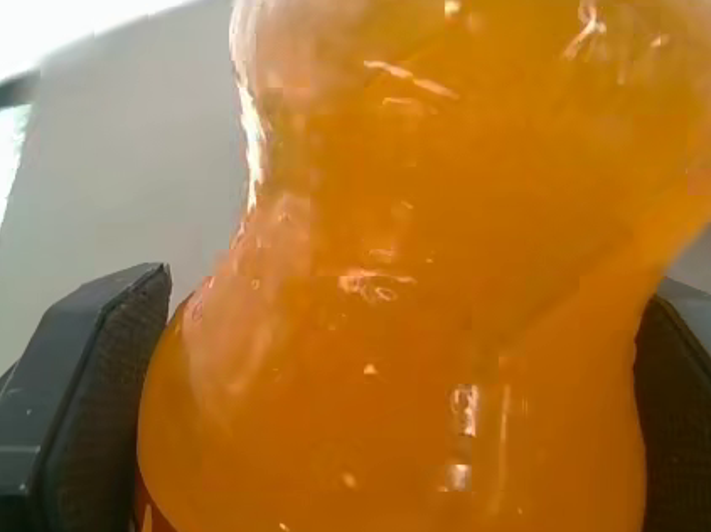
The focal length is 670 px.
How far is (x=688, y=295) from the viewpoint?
0.080 m

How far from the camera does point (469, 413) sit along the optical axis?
0.068 metres

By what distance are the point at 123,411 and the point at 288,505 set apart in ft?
0.073

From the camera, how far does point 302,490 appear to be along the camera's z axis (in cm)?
6.3

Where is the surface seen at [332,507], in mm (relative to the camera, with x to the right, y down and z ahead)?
(-2, 23, 63)

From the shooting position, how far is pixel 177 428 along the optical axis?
6.9 cm

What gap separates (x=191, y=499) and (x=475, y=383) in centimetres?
3.1

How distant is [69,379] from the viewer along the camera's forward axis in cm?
6.3

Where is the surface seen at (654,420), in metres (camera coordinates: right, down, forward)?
(0.033, 0.017, 0.076)

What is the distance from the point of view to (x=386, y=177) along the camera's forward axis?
7.1 centimetres

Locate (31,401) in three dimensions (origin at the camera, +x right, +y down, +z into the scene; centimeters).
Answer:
(-3.0, 1.3, 6.1)

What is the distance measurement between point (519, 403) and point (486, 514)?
0.038 feet

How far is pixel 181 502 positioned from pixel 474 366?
33 mm

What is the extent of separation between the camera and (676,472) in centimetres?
7.3

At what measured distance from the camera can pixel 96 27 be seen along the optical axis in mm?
609

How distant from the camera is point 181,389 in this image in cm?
7.1
